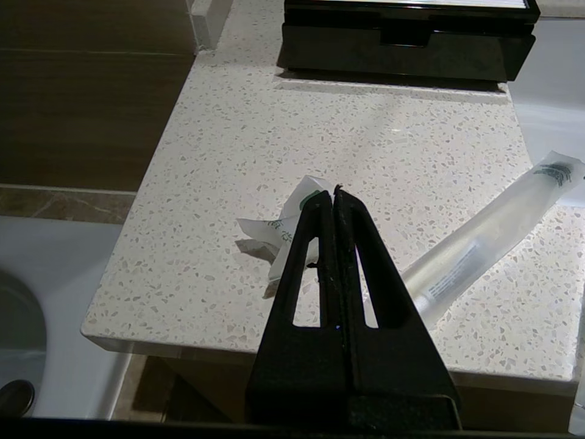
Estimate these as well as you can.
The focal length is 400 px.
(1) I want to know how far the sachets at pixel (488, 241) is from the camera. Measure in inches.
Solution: It's about 10.3 inches away.
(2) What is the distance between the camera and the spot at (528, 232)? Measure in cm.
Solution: It's 27.0 centimeters away.
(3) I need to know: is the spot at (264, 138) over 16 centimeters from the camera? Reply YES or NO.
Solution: YES
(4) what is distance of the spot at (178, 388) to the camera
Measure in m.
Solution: It's 0.477 meters away.
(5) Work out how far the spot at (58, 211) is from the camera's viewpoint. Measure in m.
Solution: Depth: 0.616 meters.
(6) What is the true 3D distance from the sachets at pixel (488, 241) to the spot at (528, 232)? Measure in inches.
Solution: Best guess: 1.3 inches.
